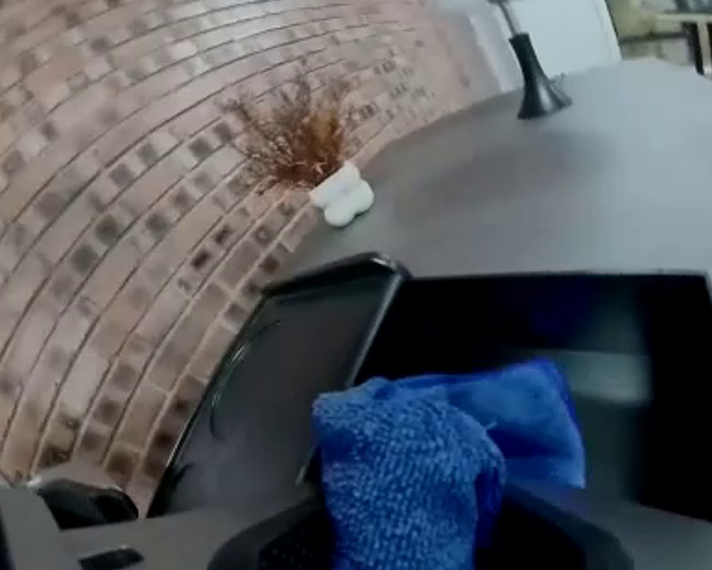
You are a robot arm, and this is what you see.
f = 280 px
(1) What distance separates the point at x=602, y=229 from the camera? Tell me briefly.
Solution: 15.3 cm.
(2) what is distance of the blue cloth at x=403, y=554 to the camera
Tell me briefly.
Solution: Somewhere near 5.0 cm.
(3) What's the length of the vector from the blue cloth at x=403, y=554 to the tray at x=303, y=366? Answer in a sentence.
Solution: It comes to 9.4 cm.
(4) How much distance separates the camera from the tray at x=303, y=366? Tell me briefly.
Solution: About 13.2 cm.
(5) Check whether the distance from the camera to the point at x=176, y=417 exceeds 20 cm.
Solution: yes
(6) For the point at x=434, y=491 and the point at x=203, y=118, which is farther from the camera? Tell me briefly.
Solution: Farther: the point at x=203, y=118
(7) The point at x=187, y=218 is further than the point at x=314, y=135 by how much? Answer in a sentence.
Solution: My estimate is 16.3 cm.
